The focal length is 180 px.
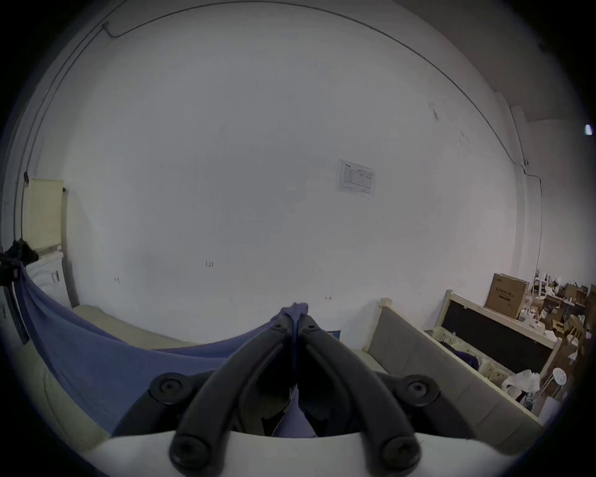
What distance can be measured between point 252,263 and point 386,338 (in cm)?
80.3

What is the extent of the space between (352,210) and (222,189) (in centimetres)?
64.2

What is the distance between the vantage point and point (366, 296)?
93.5cm

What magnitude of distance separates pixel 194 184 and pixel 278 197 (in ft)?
1.347

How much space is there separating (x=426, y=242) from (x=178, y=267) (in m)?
1.491

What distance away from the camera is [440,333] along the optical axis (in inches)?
42.18

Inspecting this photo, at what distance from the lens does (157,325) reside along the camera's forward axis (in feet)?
2.385

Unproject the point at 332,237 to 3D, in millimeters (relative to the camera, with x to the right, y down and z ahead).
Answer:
(169, -6, 862)

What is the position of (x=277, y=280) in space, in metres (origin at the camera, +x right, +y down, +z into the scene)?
(-0.101, 0.199, 0.833)

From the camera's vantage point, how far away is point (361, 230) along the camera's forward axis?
0.888m

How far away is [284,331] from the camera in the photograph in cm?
8.9

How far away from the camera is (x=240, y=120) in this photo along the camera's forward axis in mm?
715

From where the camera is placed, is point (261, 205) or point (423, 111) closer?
point (261, 205)

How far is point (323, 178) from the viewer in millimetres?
825

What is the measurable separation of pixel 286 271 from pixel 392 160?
0.880m

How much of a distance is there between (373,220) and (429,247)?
53.8 centimetres

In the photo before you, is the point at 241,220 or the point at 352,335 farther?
the point at 352,335

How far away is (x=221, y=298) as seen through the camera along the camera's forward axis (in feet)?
2.583

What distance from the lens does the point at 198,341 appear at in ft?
2.543

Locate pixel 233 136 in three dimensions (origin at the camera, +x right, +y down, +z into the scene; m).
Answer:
(-0.312, -0.490, 0.721)

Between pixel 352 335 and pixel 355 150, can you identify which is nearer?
pixel 355 150
